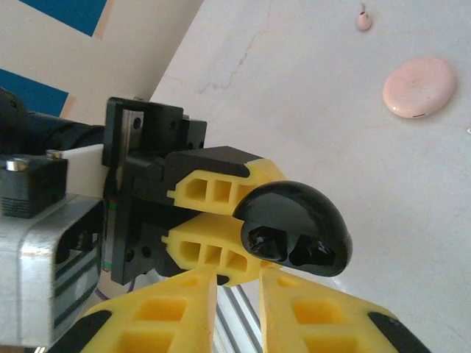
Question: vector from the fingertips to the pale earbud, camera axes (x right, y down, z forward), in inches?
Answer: 4.9, -7.3, 7.2

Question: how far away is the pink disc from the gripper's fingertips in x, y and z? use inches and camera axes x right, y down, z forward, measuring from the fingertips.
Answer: 5.6, -4.1, 5.1

